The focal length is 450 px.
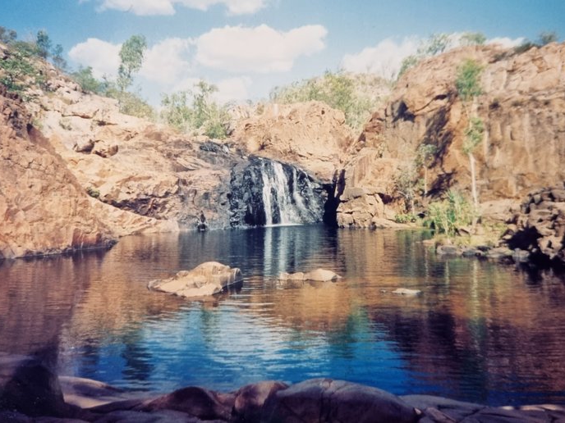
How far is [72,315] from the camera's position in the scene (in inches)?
780

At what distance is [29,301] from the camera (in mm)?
22324

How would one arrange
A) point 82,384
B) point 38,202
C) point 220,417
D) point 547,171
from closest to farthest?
point 220,417, point 82,384, point 38,202, point 547,171

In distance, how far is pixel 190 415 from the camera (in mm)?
8642

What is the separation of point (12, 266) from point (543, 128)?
219 feet

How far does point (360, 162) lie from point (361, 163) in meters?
0.27

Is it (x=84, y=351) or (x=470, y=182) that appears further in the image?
(x=470, y=182)

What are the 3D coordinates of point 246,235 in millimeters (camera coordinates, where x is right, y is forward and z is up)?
(-4799, 60839, -3267)

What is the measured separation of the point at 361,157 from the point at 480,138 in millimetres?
23014

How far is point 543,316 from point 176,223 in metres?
60.7

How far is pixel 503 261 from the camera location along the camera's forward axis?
34320 millimetres

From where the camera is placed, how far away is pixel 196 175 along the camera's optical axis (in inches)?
3144

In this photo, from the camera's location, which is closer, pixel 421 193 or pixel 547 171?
pixel 547 171

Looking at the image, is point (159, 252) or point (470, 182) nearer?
point (159, 252)

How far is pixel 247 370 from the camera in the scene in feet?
42.7

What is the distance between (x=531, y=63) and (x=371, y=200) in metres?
32.8

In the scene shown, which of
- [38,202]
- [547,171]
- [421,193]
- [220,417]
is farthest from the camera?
[421,193]

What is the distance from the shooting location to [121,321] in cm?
1887

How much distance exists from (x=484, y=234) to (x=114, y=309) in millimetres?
37356

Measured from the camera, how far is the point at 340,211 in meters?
77.7

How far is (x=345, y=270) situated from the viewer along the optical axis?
3136cm

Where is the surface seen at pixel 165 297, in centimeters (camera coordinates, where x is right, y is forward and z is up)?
(-614, 2381, -451)

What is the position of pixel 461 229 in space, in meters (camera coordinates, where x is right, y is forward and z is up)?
(18.63, 46.60, -1.84)
